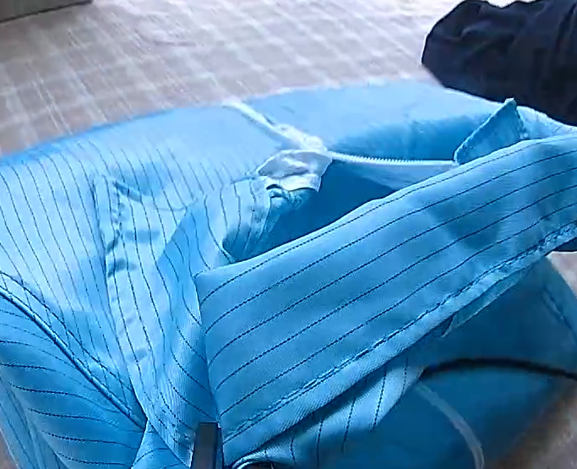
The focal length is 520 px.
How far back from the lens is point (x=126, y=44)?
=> Roughly 0.414 m from the viewpoint.
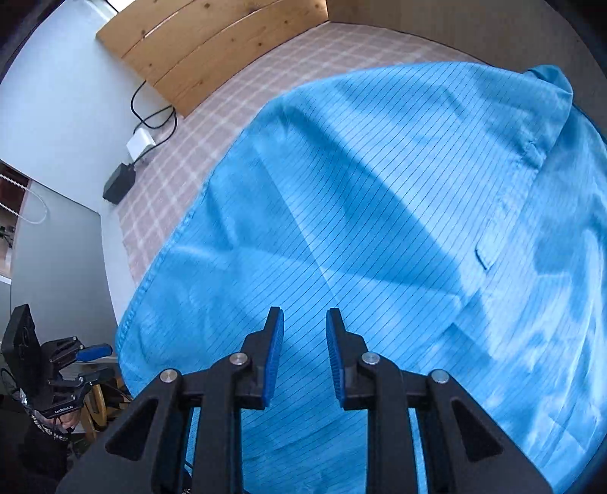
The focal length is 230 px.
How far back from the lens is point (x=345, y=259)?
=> Roughly 0.154 m from the viewpoint.
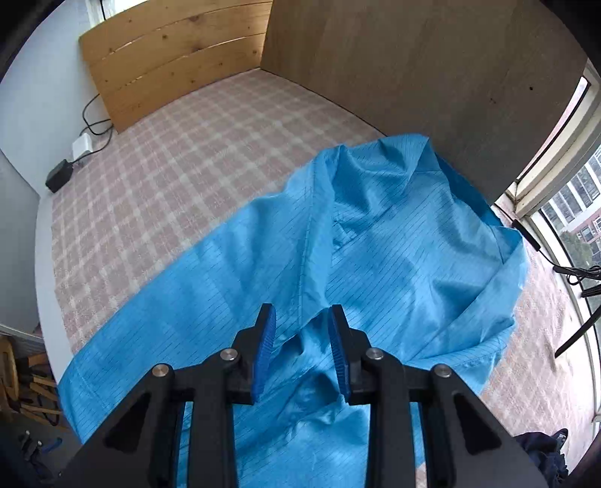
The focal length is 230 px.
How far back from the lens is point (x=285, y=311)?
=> Roughly 0.138 m from the viewpoint.
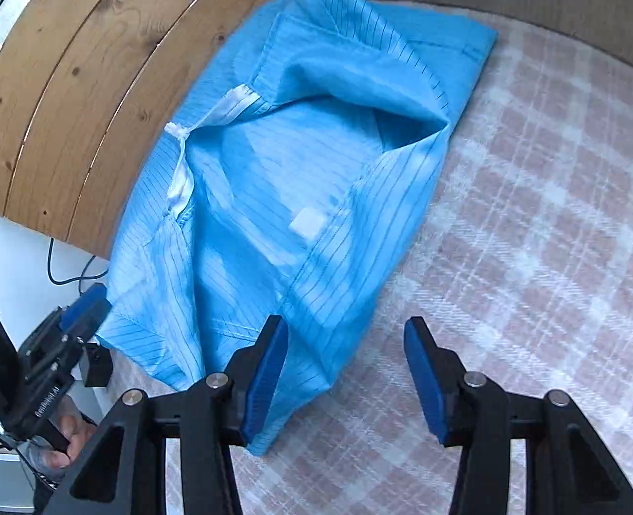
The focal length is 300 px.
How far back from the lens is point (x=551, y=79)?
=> Roughly 0.103 m from the viewpoint.
